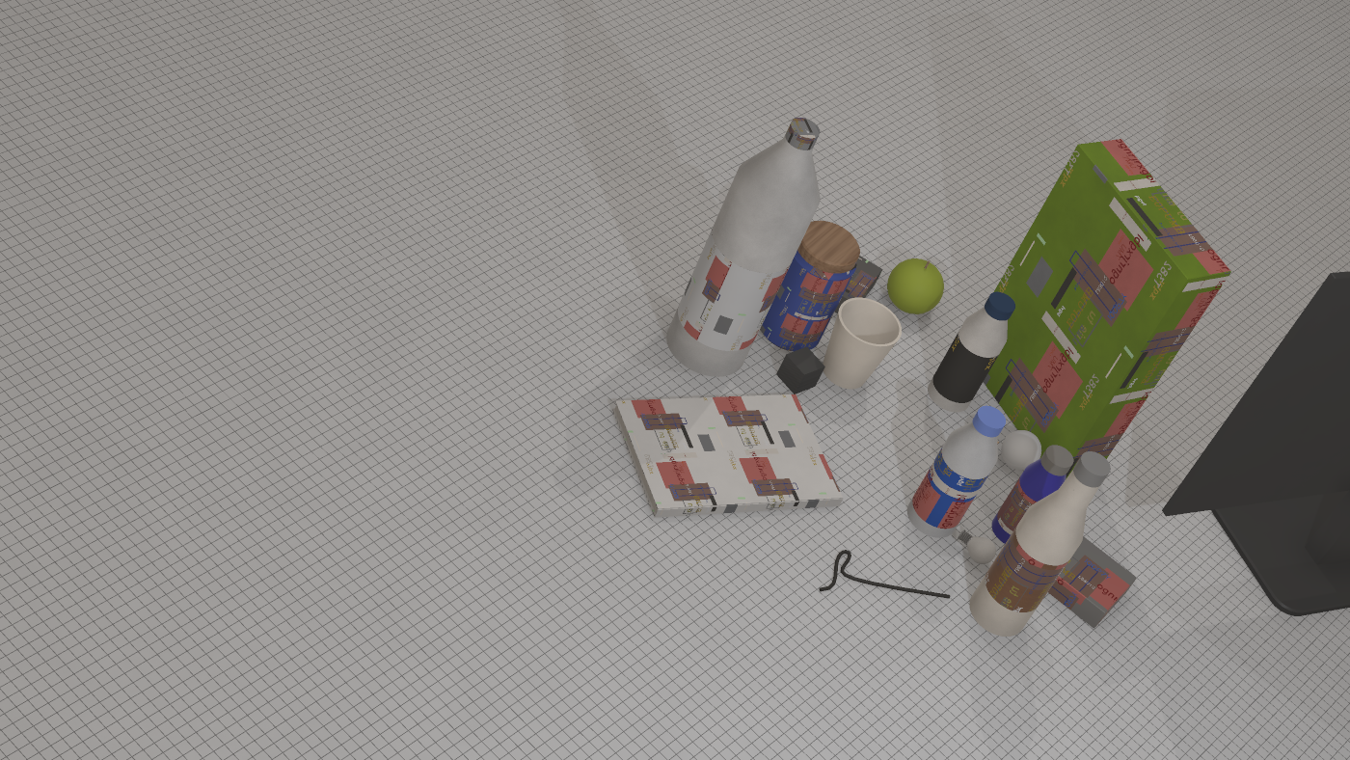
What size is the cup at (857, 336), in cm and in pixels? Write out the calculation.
Actual size ≈ 9.6 cm
Opposite edges: (827, 376), (882, 306)
Apparent size = √((882 - 827)² + (376 - 306)²) = 89 px
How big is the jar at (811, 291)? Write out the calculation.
Actual size ≈ 14.5 cm
Opposite edges: (784, 348), (841, 228)
Apparent size = √((841 - 784)² + (348 - 228)²) = 133 px
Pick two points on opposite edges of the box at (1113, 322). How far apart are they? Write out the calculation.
Actual size ≈ 20.9 cm
Opposite edges: (1014, 256), (1171, 360)
Apparent size = √((1171 - 1014)² + (360 - 256)²) = 188 px
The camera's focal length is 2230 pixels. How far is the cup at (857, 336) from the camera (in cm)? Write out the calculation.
Depth = focal length × actual size / apparent size = 2230 × 9.6 / 89 = 240.5 cm
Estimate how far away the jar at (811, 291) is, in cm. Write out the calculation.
Depth = focal length × actual size / apparent size = 2230 × 14.5 / 133 = 243.1 cm
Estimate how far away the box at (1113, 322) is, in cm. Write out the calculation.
Depth = focal length × actual size / apparent size = 2230 × 20.9 / 188 = 247.9 cm
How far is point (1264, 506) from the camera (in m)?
2.465
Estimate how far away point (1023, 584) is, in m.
2.166
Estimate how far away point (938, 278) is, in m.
2.492
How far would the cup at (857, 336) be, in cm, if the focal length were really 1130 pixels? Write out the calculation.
Depth = focal length × actual size / apparent size = 1130 × 9.6 / 89 = 121.9 cm
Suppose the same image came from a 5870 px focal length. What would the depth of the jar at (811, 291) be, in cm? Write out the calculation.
Depth = focal length × actual size / apparent size = 5870 × 14.5 / 133 = 640.0 cm
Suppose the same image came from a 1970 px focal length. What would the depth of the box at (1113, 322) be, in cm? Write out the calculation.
Depth = focal length × actual size / apparent size = 1970 × 20.9 / 188 = 219.0 cm
